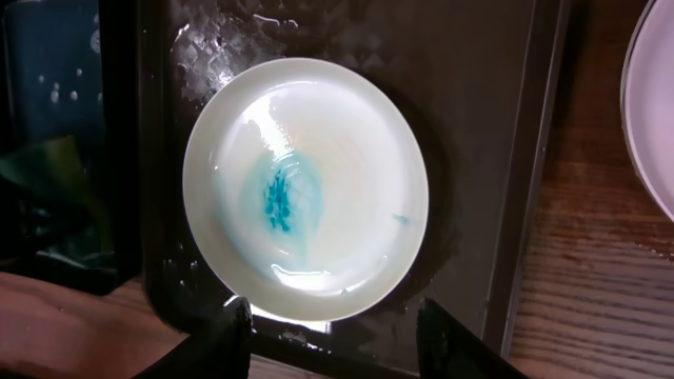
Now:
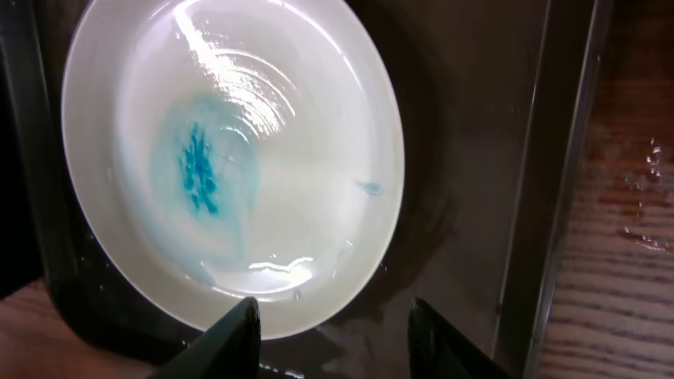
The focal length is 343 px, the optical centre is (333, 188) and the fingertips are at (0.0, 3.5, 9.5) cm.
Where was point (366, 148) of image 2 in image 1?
[402, 193]
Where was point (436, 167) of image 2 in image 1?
[448, 208]
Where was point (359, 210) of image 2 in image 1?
[394, 234]
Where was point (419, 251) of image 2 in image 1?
[434, 264]
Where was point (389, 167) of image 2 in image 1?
[417, 206]
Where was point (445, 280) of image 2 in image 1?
[451, 284]
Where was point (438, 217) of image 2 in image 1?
[447, 241]
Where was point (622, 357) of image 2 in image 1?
[566, 339]
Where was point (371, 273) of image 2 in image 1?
[400, 279]
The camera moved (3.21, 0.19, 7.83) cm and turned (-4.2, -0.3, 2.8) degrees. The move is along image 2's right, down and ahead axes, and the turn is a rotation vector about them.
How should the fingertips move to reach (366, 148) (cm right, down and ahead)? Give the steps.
Same point in image 1: (402, 193)
Lens distortion: small
Without the rotation = (402, 193) rotated by (4.2, 0.3, -2.8) degrees = (404, 164)
Parallax in x = 404 - 366 = 38 px
Pixels from centre = 404 - 333 = 71 px
Depth = (focal length · move right - pixels from centre · move ahead) / parallax = (343 · 3.21 - 71 · 7.83) / 38 = (1101.03 - 555.93) / 38 = 545.1 / 38 = 14.3 cm
Right of the camera = (x - centre x) · depth / focal length = (366 - 333) · 14.3 / 343 = 1.4 cm
Down from the camera = (y - centre y) · depth / focal length = (148 - 188) · 14.3 / 343 = -1.7 cm
From the fingertips = (right, down, depth) - fingertips = (1.4, -1.7, 14.3) - (0.0, 3.5, 9.5) = (1.4, -5.2, 4.8) cm
If I closed now, would that point be between the fingertips? no
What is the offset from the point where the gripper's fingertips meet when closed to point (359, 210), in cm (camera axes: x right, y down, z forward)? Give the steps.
Same point in image 1: (394, 234)
Lens distortion: small
Without the rotation = (394, 234) rotated by (4.2, 0.3, -2.8) degrees = (397, 206)
Parallax in x = 397 - 359 = 38 px
Pixels from centre = 397 - 333 = 64 px
Depth = (focal length · move right - pixels from centre · move ahead) / parallax = (343 · 3.21 - 64 · 7.83) / 38 = (1101.03 - 501.12) / 38 = 599.91 / 38 = 15.8 cm
Right of the camera = (x - centre x) · depth / focal length = (359 - 333) · 15.8 / 343 = 1.2 cm
Down from the camera = (y - centre y) · depth / focal length = (210 - 188) · 15.8 / 343 = 1.0 cm
From the fingertips = (right, down, depth) - fingertips = (1.2, 1.0, 15.8) - (0.0, 3.5, 9.5) = (1.2, -2.5, 6.3) cm
If I closed now, would that point be between the fingertips? no
